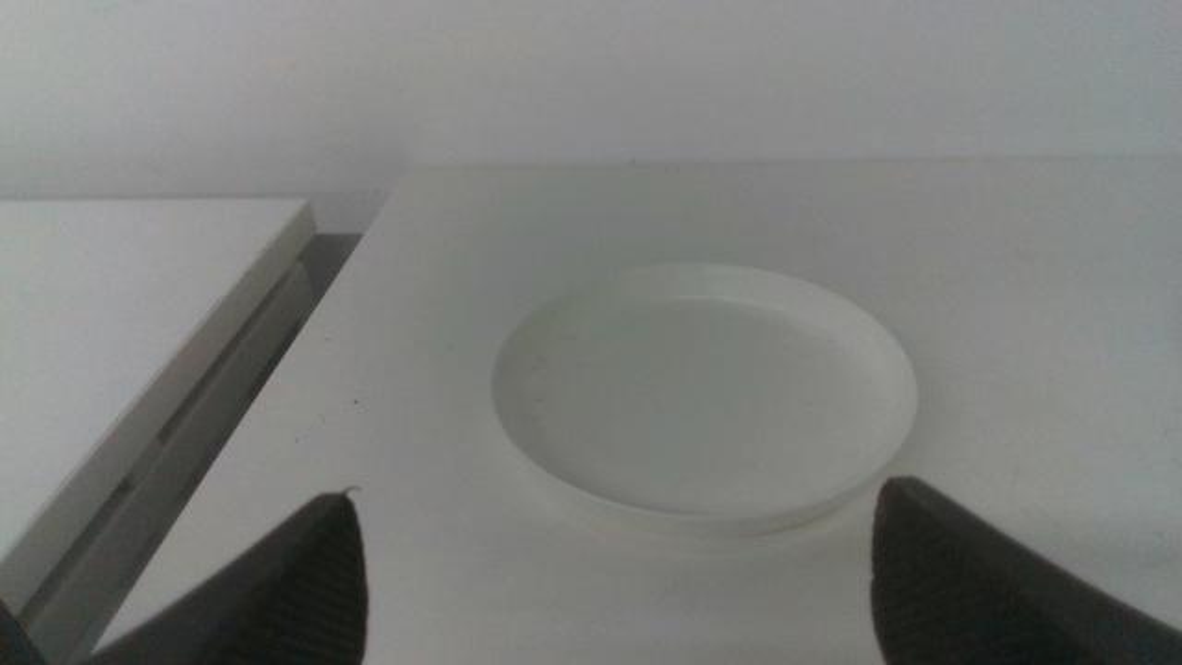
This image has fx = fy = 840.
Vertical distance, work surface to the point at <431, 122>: 3.7 centimeters
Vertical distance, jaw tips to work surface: 14.9 centimeters
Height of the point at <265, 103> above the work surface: 5.3 centimeters
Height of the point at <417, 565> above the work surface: 0.0 centimeters
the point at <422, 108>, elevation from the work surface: 4.7 centimeters
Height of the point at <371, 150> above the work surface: 1.7 centimeters
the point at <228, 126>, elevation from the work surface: 3.7 centimeters
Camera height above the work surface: 24.2 centimeters
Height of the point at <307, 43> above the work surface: 9.4 centimeters
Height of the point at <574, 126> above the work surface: 3.1 centimeters
